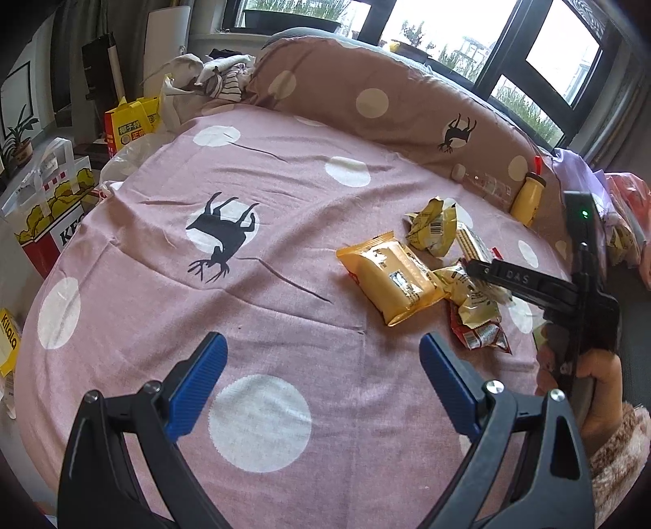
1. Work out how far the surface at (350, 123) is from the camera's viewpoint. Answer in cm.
45.4cm
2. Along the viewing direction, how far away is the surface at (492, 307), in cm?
21.5cm
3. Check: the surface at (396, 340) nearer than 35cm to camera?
yes
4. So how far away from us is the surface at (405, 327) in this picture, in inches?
8.4in
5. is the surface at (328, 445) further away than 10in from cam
no
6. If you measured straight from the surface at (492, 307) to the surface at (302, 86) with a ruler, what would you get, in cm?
50.4cm
